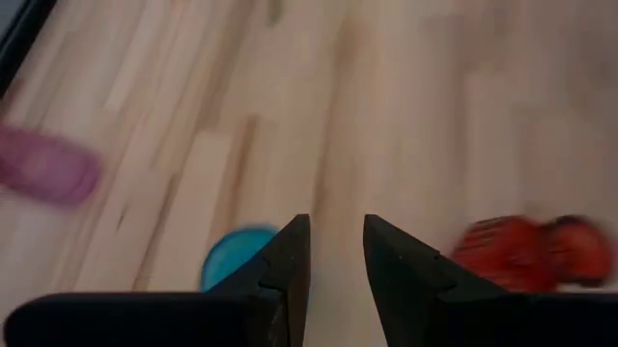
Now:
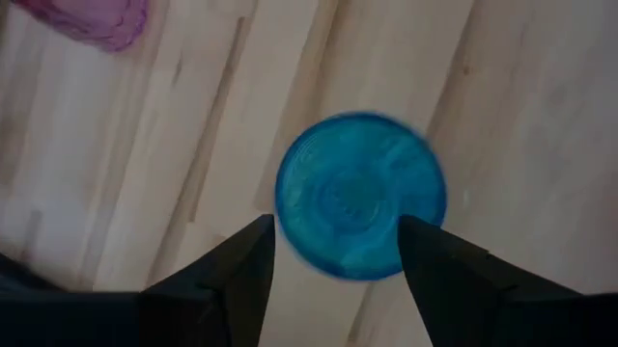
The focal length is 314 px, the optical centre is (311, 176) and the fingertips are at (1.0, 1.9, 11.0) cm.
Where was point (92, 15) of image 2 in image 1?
[53, 183]
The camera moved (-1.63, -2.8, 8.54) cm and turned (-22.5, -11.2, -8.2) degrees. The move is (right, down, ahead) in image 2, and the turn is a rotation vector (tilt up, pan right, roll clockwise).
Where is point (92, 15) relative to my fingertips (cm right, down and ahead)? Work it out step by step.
In image 1: (53, 183)
Lens distortion: small
Corrected for the turn = (53, 183) rotated by (22.5, 11.2, 8.2) degrees = (136, 29)
Parallax in x = 136 - 92 = 44 px
Pixels from centre = 136 - 311 = -175 px
Depth = (focal length · move right - pixels from centre · move ahead) / parallax = (314 · (-1.63) - (-175) · 8.54) / 44 = (-511.82 - (-1494.5)) / 44 = 982.68 / 44 = 22.3 cm
Right of the camera ≈ -15.8 cm
Down from the camera ≈ -11.6 cm
Offset = (right, down, depth) - fingertips = (-15.8, -11.6, 22.3) - (1.0, 1.9, 11.0) = (-16.8, -13.5, 11.3) cm
Would the fingertips close on that exact spot? no
